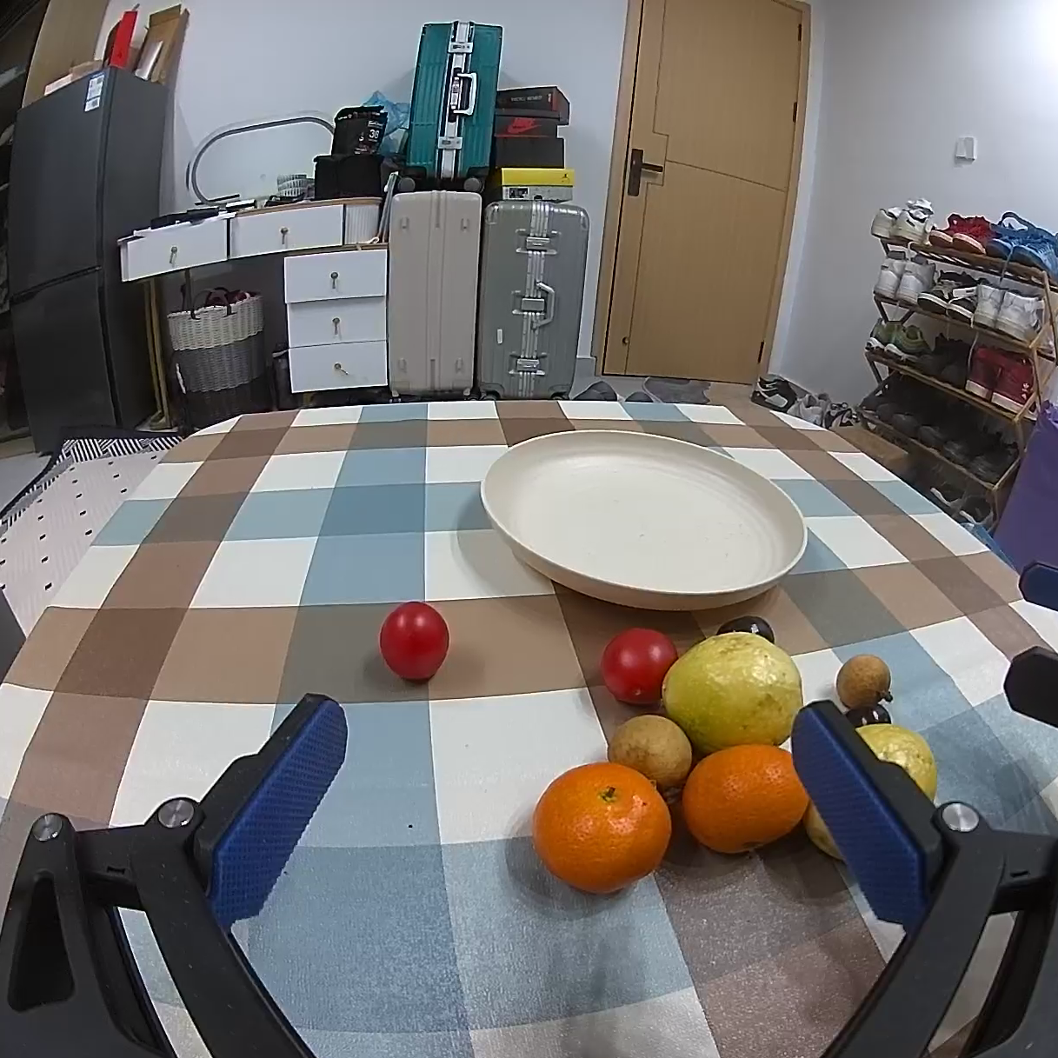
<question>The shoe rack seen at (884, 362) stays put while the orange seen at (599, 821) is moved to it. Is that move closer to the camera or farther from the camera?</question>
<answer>farther</answer>
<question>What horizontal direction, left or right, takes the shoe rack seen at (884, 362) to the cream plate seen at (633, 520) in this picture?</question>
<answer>left</answer>
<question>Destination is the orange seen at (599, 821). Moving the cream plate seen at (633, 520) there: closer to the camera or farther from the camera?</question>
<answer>closer</answer>
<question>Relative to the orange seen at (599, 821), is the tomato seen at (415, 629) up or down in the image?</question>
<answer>up</answer>
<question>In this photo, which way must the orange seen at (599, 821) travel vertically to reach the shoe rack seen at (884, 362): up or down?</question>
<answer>up</answer>
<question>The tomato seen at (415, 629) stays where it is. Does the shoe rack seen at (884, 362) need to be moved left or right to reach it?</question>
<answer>left</answer>
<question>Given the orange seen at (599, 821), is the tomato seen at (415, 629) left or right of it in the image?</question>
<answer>left</answer>
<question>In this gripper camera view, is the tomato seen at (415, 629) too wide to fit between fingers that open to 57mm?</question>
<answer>no</answer>
